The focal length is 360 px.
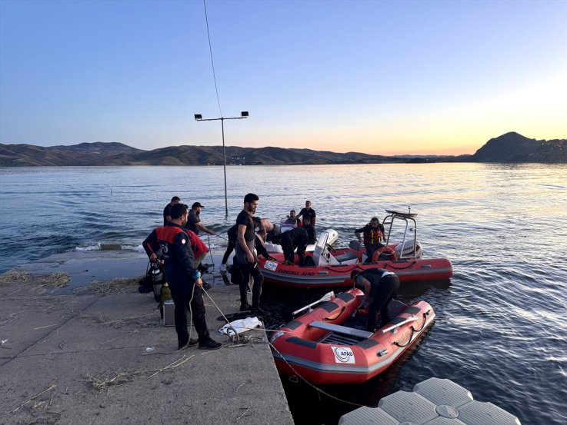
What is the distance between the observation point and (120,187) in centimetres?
5628

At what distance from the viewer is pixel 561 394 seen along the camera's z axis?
5.85 meters

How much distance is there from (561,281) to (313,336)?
9683mm

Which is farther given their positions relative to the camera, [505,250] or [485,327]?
[505,250]

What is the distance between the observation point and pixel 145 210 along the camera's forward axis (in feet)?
97.9

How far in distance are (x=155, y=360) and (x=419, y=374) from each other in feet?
14.7

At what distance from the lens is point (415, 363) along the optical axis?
6676mm

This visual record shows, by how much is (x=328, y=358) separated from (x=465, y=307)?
584 centimetres

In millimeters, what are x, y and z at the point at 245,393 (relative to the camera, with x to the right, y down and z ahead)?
(-421, 2029, 4023)

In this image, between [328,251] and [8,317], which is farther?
[328,251]

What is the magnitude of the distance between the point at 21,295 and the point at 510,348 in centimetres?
995

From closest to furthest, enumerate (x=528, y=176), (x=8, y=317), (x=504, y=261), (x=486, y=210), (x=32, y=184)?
(x=8, y=317) → (x=504, y=261) → (x=486, y=210) → (x=32, y=184) → (x=528, y=176)

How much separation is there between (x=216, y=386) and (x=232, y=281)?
255 centimetres

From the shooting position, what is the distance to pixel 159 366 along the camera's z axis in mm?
4548

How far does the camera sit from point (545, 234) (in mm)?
18938

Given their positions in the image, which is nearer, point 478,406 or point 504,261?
point 478,406

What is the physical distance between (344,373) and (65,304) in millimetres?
5126

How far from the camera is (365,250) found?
37.4ft

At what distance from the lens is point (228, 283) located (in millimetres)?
8509

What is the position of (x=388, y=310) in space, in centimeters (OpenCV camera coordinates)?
(203, 192, 700)

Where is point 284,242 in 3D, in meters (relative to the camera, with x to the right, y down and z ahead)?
(0.02, 0.86, 10.32)

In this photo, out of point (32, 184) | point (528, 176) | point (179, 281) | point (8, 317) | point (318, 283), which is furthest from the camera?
point (528, 176)

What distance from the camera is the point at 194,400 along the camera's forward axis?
3.90 metres
